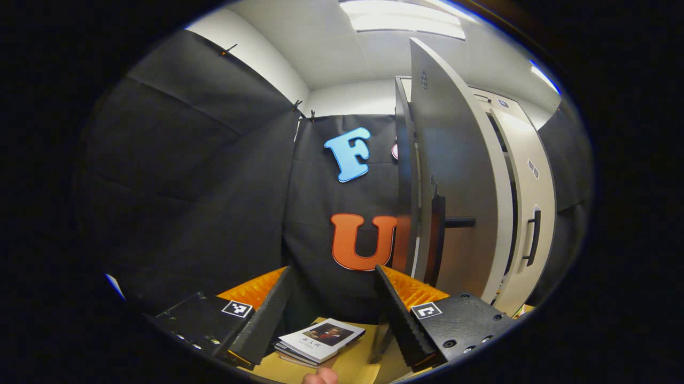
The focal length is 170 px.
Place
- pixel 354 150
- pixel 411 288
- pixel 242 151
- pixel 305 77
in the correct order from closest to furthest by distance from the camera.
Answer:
pixel 411 288 < pixel 242 151 < pixel 354 150 < pixel 305 77

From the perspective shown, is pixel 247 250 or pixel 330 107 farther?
pixel 330 107

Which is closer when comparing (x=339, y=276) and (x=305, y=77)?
(x=339, y=276)

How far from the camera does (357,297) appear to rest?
70.5cm

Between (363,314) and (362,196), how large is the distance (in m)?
0.714

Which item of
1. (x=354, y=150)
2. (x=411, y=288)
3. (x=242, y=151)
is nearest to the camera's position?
(x=411, y=288)

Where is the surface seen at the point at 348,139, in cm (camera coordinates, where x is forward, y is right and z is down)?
(95.9, 4.6, -36.9)

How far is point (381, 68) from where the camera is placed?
1541 mm

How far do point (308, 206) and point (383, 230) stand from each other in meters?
0.407

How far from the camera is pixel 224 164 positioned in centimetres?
51.9

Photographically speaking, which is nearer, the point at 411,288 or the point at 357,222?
the point at 411,288

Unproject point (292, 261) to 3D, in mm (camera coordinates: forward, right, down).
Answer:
(804, -252, 398)

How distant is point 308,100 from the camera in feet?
6.343

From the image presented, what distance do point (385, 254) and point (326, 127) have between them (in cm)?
90.9

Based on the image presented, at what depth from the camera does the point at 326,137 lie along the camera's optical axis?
0.999 meters

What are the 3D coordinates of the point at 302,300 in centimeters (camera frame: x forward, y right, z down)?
(76.8, -21.3, 67.0)

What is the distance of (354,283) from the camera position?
729 millimetres

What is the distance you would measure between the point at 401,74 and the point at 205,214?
2.513m

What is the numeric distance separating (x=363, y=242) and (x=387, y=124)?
76.8cm

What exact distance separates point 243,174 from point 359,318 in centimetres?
96.7

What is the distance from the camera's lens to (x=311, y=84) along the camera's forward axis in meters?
1.883

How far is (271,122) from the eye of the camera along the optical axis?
0.739m

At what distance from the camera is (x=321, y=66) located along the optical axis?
1.554 metres
